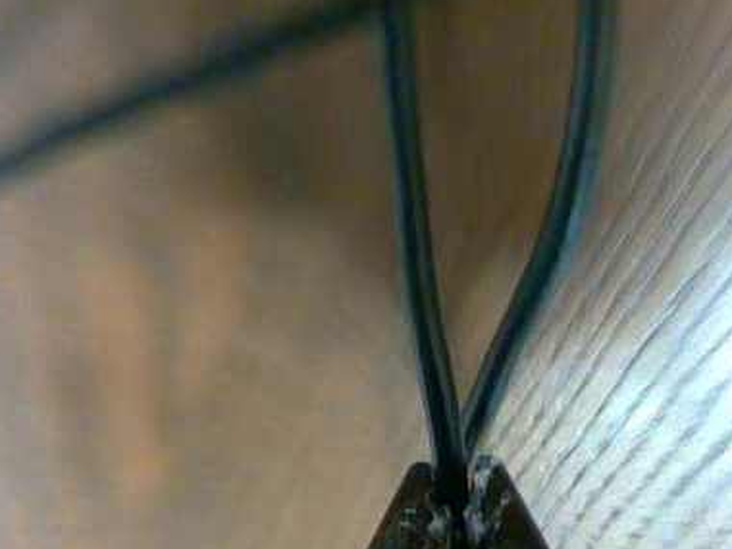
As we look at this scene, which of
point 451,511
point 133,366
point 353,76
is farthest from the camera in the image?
point 133,366

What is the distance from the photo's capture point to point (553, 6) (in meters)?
0.09

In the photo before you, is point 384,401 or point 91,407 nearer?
point 384,401

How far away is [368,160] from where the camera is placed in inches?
4.21

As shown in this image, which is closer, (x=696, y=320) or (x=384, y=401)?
(x=696, y=320)

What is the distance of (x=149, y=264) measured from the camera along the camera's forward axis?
5.27 inches

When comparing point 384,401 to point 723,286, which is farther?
point 384,401

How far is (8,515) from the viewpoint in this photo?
19.0 cm

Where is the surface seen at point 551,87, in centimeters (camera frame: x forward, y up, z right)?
(9.1, 2.8, 2.8)

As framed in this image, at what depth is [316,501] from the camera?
0.469ft

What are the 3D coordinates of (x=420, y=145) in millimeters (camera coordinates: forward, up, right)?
(102, 21, 9)

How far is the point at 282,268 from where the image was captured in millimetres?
122

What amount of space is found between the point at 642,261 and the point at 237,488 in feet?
0.35

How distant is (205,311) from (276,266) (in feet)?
0.07

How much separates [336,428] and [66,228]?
0.230 ft

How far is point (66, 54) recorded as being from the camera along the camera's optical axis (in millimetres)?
122

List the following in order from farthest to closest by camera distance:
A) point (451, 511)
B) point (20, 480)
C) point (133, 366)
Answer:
1. point (20, 480)
2. point (133, 366)
3. point (451, 511)

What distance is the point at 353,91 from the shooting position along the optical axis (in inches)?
4.07

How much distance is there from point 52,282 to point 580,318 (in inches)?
4.46

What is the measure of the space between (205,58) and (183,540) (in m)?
0.12

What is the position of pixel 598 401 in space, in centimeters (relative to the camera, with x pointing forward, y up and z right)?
(10.7, -2.3, 4.2)

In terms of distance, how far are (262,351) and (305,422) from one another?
0.71 inches

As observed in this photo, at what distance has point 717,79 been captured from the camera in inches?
3.25
